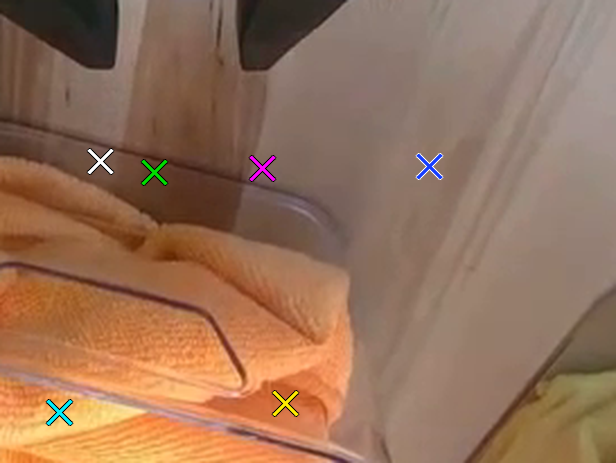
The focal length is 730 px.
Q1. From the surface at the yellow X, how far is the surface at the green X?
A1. 0.110 m

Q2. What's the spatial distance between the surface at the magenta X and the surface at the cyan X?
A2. 0.120 m

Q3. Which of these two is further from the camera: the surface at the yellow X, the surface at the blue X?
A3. the surface at the blue X

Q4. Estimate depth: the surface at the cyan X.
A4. 0.149 m

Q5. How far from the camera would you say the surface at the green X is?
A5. 0.247 m

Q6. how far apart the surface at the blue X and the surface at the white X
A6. 0.111 m

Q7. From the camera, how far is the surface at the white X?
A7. 0.244 m

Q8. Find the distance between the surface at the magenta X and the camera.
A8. 0.248 m

